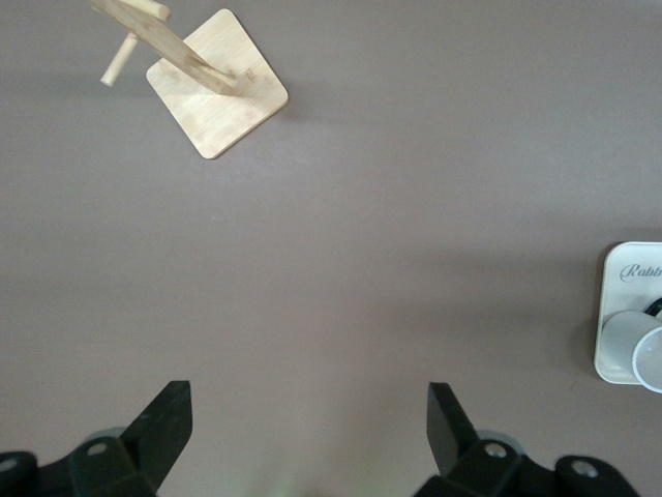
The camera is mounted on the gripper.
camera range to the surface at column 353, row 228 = 61.6 cm
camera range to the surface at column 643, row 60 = 56.0 cm
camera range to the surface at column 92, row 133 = 62.0 cm
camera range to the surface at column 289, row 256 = 62.7 cm
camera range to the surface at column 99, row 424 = 68.5 cm
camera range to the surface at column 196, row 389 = 66.6 cm
